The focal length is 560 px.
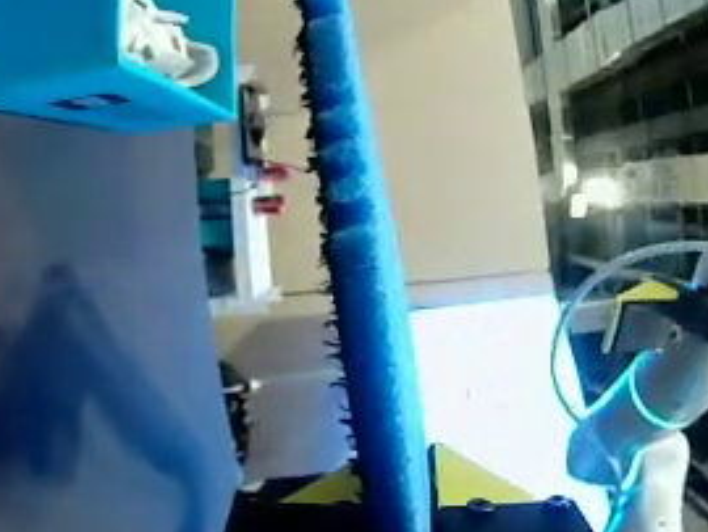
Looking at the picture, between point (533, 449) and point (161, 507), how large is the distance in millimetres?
1515

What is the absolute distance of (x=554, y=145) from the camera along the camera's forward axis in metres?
6.61

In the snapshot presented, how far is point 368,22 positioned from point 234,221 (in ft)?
4.16

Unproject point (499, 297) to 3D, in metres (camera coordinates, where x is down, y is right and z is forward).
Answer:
(0.142, 0.637, 2.384)

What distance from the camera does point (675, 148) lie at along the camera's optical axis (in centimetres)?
465.1

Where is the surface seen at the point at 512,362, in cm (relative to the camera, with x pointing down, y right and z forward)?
(37.2, 59.1, 201.3)

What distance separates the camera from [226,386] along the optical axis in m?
1.73

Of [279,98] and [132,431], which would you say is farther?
[279,98]

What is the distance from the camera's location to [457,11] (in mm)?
2457

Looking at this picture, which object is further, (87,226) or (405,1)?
(405,1)

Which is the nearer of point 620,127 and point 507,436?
point 507,436

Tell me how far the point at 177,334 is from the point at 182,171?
10.31 inches

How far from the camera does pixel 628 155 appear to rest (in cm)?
540.6

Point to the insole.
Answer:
[360, 459]

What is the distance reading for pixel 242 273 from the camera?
1779mm

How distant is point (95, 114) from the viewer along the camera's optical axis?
0.45 m

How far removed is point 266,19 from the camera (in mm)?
2402

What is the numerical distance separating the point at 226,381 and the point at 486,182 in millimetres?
1429
